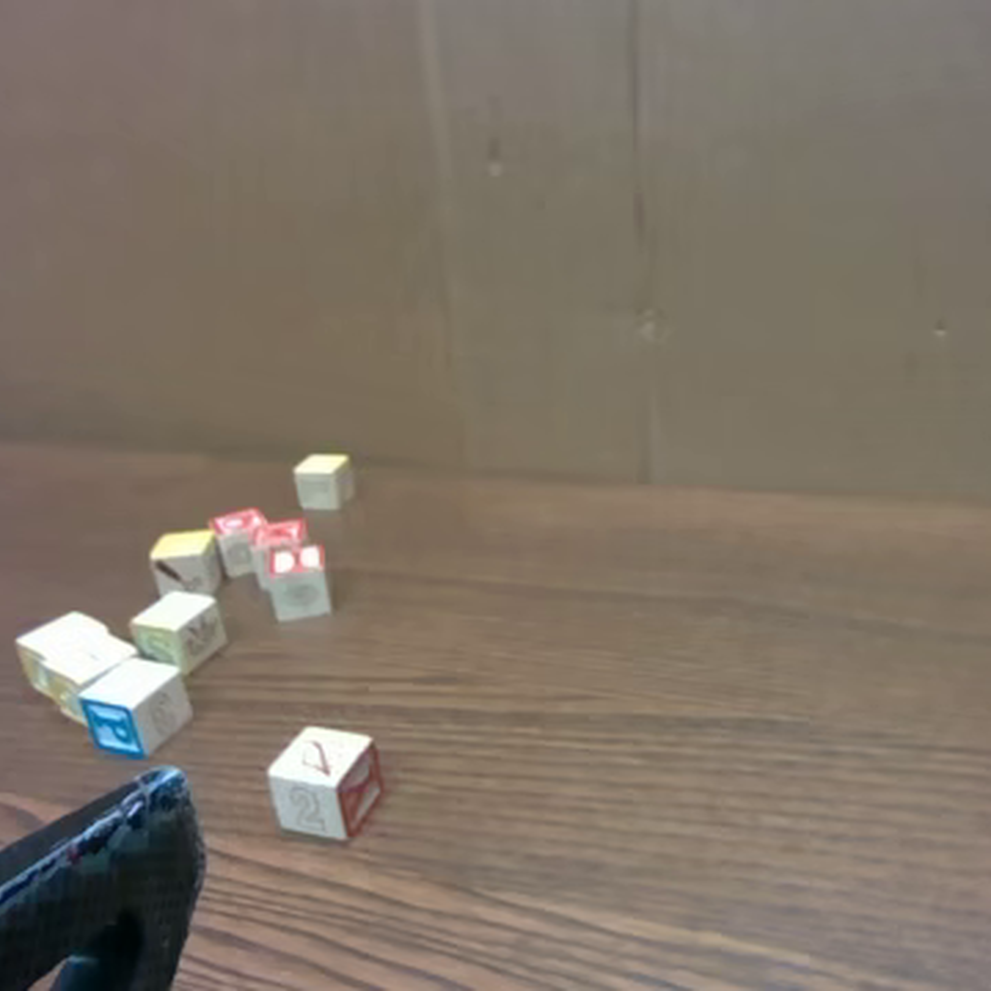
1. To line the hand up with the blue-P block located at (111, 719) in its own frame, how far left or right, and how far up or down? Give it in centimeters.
Left: 22.9 centimetres, then down: 18.3 centimetres.
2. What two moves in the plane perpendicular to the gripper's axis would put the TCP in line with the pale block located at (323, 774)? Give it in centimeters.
Left: 11.7 centimetres, then down: 16.9 centimetres.
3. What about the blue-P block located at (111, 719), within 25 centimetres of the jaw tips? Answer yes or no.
No.
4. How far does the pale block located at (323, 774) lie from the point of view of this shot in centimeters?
Around 34.1 centimetres.
